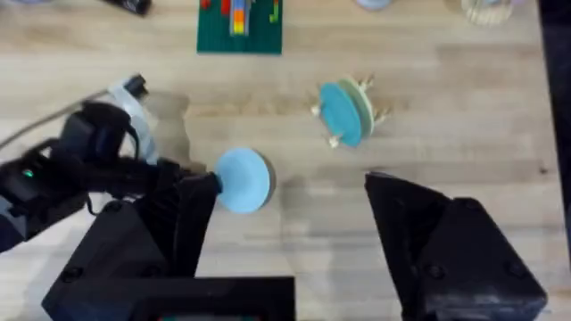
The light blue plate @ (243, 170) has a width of 3 inches.
